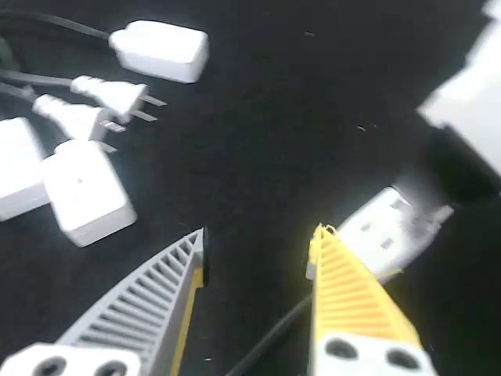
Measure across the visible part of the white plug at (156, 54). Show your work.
Actual size: about 3.4 cm
Edges: (152, 75), (163, 23)
Size in the image = sqrt((163 - 152)^2 + (75 - 23)^2) = 53 px
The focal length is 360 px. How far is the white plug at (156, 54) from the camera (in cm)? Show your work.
Distance = focal length * actual size / size in the image = 360 * 3.4 / 53 = 23.1 cm
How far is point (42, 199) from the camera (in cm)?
17.9
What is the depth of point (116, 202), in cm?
16.7
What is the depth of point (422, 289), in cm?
17.3
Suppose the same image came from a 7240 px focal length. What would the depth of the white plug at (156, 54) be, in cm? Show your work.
Distance = focal length * actual size / size in the image = 7240 * 3.4 / 53 = 464.5 cm
